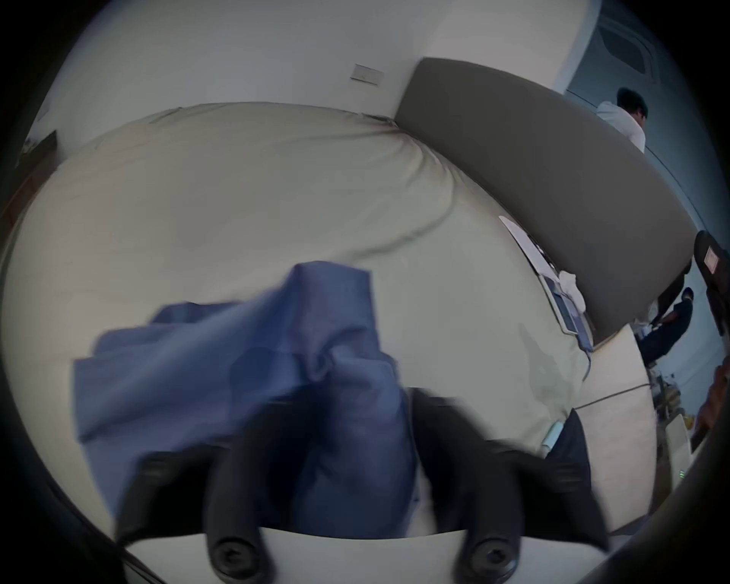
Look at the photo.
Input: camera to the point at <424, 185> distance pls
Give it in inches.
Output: Approximately 16.2in.
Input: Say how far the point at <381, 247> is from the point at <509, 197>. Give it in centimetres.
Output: Approximately 65.2cm.
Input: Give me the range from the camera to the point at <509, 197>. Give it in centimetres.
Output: Approximately 59.1cm.
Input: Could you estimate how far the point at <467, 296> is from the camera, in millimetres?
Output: Approximately 241mm.
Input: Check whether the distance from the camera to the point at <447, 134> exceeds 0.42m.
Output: Yep.
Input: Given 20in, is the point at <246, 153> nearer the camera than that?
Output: Yep.
